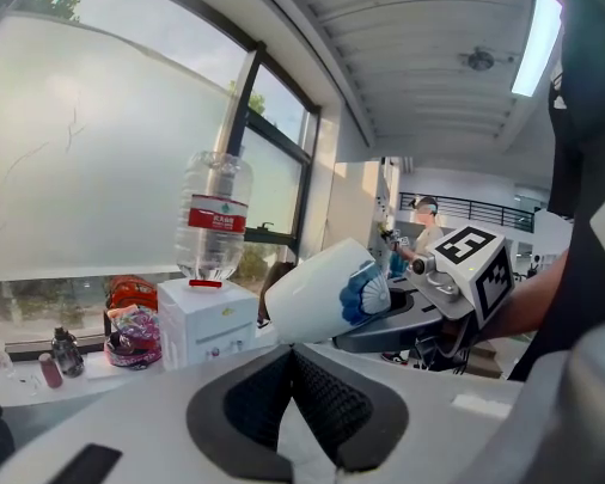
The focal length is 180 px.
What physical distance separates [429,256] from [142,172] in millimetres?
1170

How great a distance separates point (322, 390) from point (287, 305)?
3.25 inches

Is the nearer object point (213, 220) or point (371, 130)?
point (213, 220)

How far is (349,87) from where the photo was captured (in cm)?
157.2

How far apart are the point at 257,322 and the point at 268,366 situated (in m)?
1.421

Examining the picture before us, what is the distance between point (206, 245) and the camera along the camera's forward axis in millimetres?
523

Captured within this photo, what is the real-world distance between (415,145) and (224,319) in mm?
3257

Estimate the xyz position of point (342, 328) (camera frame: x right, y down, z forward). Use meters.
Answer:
(0.034, 0.073, 0.142)

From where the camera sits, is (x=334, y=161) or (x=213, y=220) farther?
(x=334, y=161)

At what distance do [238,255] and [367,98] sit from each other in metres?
2.457

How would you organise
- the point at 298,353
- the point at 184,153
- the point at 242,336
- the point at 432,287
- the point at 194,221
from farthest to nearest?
the point at 184,153 > the point at 242,336 > the point at 194,221 > the point at 432,287 > the point at 298,353

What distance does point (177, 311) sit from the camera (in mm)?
452

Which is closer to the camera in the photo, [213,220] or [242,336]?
[213,220]

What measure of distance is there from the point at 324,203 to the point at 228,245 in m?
1.288

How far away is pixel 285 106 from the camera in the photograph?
1.538 m

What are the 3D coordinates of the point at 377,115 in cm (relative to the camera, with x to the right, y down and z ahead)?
(105.0, -177.0, 216.2)

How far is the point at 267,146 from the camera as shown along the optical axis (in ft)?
4.455

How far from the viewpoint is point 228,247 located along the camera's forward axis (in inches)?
22.66

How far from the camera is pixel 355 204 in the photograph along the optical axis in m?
1.558

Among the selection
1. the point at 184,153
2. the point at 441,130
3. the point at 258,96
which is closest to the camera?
the point at 184,153

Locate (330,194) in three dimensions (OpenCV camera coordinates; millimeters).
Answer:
(268, -457, 1691)

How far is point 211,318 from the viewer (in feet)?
1.611

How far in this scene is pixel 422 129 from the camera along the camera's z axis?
2166mm
